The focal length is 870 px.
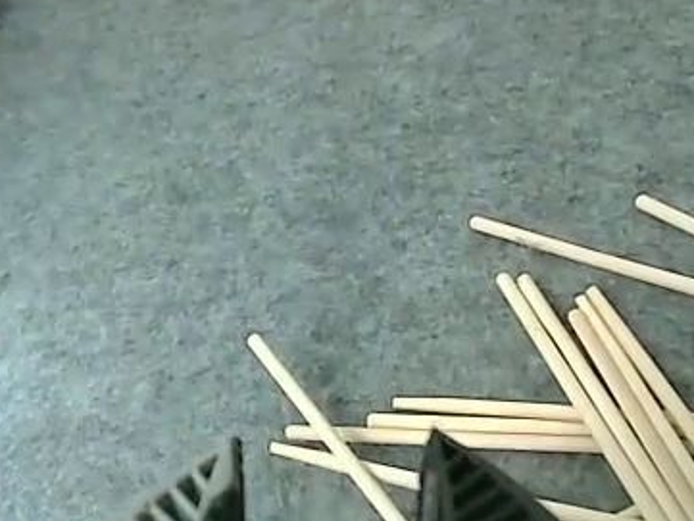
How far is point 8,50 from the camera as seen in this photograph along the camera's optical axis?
505 millimetres

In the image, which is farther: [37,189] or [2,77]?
[2,77]

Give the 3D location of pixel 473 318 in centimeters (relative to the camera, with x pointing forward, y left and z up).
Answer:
(33.6, -4.9, -2.2)

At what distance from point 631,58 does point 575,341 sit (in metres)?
0.145

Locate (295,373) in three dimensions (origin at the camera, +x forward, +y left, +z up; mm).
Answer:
(341, 21, -45)

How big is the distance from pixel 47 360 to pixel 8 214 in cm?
9.6

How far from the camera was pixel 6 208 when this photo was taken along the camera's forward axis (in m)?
0.434

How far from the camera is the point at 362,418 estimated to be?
32.3cm

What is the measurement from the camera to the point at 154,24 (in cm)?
48.6

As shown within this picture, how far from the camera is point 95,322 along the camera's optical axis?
0.381m

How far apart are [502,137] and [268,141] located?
0.110m

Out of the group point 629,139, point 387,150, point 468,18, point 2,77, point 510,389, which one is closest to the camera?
point 510,389

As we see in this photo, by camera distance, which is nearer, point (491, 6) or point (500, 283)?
point (500, 283)

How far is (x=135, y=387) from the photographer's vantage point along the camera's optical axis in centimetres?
35.6

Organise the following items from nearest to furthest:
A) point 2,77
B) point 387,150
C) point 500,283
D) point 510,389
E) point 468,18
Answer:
point 510,389 < point 500,283 < point 387,150 < point 468,18 < point 2,77

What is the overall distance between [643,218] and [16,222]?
0.291m

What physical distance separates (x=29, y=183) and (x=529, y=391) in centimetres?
27.4

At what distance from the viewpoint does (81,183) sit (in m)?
0.431

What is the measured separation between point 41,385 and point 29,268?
67mm

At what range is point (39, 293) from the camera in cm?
39.8

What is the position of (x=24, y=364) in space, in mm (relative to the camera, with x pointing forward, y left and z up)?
(377, 143, -46)

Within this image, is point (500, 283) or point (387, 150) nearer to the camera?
point (500, 283)

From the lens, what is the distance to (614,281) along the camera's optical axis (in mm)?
330
